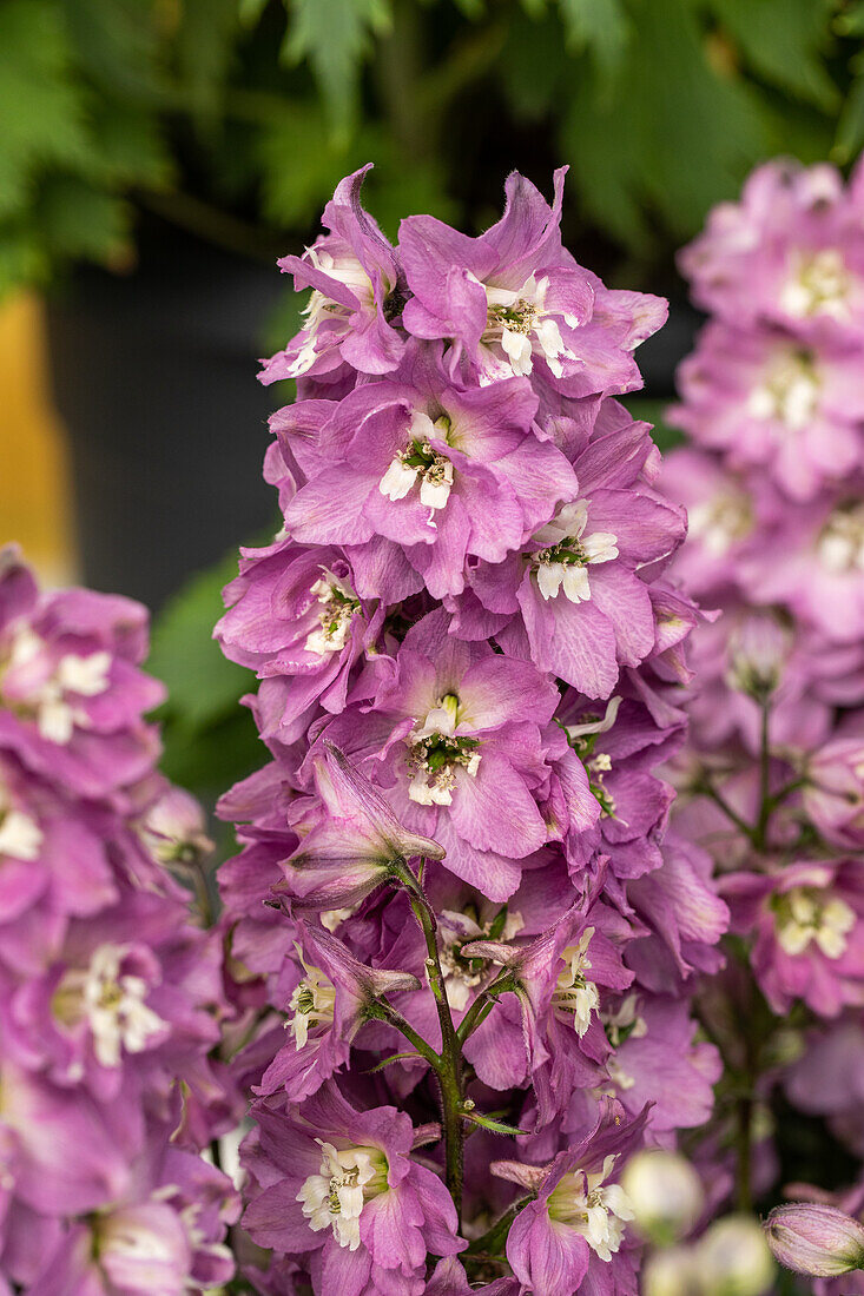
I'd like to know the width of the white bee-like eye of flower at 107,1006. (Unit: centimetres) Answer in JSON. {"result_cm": 1.8}
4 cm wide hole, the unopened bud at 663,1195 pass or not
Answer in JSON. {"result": true}
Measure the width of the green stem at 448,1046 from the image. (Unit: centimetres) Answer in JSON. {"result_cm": 0.4}
